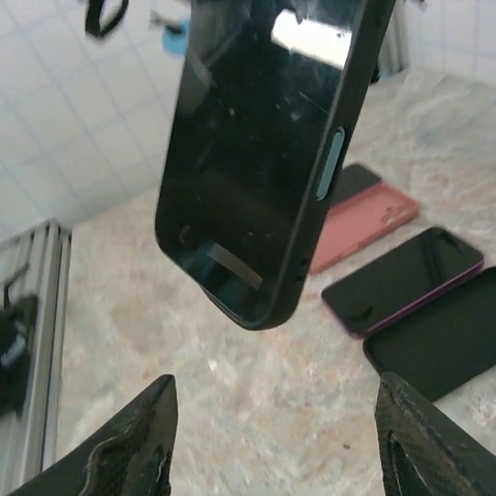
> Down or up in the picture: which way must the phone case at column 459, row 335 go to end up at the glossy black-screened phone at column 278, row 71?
up
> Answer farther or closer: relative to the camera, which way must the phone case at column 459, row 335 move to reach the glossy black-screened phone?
closer
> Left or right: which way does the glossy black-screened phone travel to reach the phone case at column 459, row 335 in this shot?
right
